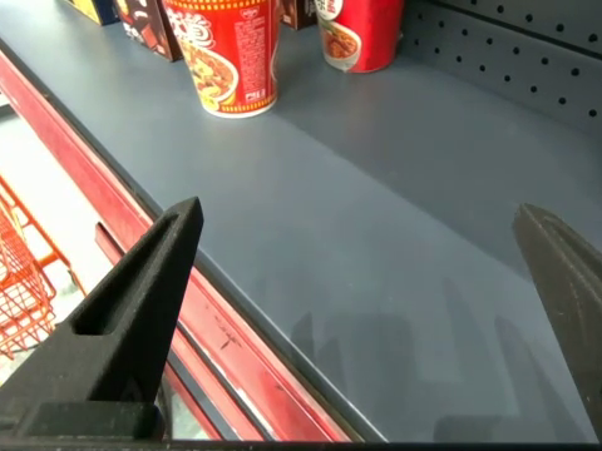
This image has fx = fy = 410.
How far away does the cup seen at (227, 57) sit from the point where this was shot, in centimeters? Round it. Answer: approx. 32 cm
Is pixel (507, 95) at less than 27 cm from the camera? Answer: no
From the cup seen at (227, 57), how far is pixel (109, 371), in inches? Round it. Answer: approx. 12 in
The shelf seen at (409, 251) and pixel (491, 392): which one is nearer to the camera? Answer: pixel (491, 392)
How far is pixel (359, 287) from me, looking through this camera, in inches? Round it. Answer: approx. 9 in
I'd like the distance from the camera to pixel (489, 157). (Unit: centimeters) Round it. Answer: approx. 30 cm
